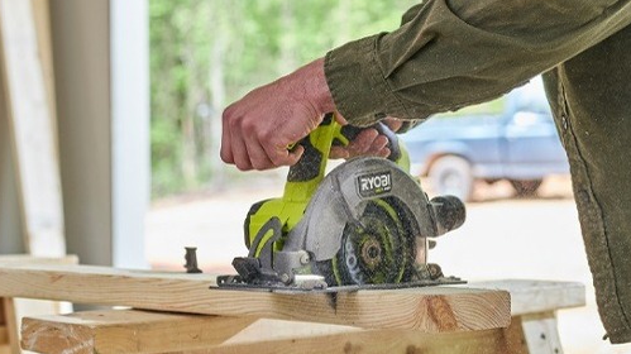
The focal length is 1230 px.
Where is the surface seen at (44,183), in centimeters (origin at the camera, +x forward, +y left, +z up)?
(471, 104, -3)

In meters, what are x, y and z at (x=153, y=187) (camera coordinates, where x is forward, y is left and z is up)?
(15.06, 1.98, -0.13)

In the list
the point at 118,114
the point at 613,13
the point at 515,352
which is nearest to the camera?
the point at 613,13

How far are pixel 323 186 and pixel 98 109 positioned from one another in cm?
317

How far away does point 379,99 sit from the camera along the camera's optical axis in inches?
64.2

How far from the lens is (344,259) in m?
1.76

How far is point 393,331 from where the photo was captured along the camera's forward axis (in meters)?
2.22

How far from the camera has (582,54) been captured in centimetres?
175

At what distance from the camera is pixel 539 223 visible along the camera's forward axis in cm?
1004

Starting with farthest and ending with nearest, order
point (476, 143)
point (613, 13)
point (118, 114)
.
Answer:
point (476, 143) > point (118, 114) > point (613, 13)

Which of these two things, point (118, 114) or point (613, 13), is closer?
point (613, 13)

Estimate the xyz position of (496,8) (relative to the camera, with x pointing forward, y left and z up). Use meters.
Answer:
(1.55, -0.23, 0.21)

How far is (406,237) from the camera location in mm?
1821

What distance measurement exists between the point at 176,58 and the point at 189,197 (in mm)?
1739

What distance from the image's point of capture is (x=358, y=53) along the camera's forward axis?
1.64 metres

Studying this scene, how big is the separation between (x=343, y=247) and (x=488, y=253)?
826 cm

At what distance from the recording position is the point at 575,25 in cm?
154

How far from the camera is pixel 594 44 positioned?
1707mm

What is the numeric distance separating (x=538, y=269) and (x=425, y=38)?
767 cm

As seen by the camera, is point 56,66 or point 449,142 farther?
point 449,142

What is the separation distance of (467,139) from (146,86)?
4.68m

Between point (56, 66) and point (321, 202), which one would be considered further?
point (56, 66)

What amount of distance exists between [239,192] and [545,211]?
499cm
